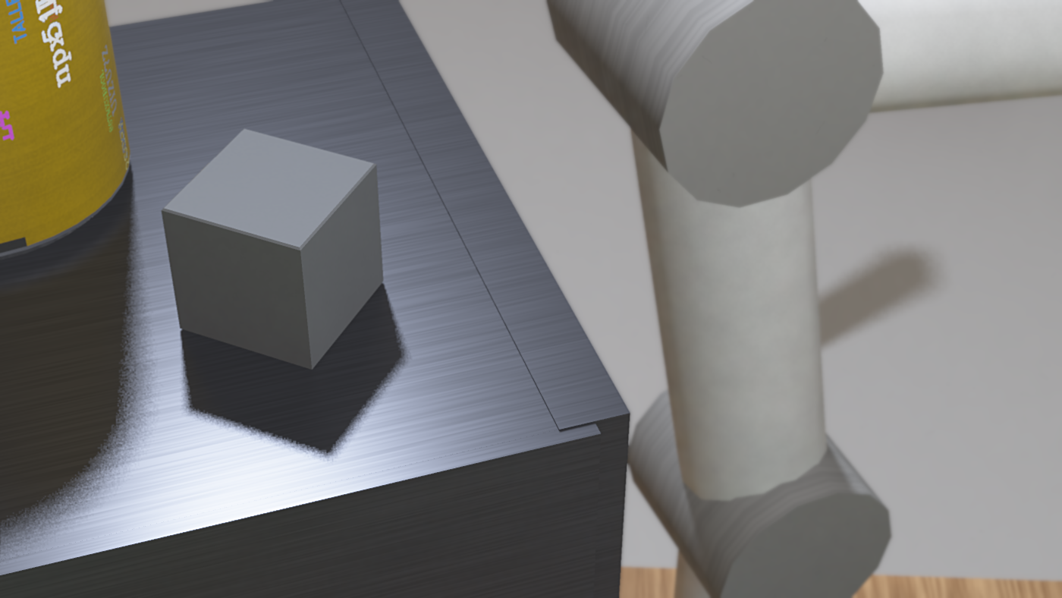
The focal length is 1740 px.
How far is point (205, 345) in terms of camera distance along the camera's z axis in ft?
1.278

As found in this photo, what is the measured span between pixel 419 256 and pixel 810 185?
0.926ft

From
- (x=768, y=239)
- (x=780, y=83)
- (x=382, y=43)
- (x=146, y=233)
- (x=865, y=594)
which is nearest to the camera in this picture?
(x=146, y=233)

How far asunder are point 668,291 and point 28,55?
13.57 inches

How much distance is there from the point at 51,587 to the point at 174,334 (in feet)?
0.232

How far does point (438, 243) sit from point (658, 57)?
0.591 feet

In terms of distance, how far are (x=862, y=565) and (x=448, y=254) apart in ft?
1.392

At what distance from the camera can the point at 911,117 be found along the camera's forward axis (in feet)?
8.214

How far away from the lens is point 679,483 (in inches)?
30.55

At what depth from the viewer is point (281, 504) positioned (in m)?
0.352

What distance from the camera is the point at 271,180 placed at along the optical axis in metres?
0.380

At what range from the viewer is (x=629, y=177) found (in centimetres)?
238.3

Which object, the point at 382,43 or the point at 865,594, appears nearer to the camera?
the point at 382,43

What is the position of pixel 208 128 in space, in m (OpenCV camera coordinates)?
(-0.085, -0.045, 0.456)

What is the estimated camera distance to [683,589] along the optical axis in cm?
81.9

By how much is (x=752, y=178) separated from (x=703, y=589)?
0.263m

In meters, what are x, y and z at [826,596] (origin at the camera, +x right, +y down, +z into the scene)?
(0.133, 0.134, 0.785)

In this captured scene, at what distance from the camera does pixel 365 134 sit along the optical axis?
0.454 m

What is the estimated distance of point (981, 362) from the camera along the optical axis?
2.095 m

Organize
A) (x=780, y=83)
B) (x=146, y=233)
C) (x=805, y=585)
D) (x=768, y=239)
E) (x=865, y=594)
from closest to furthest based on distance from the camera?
1. (x=146, y=233)
2. (x=780, y=83)
3. (x=768, y=239)
4. (x=805, y=585)
5. (x=865, y=594)

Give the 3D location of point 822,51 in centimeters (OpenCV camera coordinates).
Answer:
(9.8, -8.3, 58.5)

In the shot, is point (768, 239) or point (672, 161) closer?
point (672, 161)

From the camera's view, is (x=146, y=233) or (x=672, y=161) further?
(x=672, y=161)
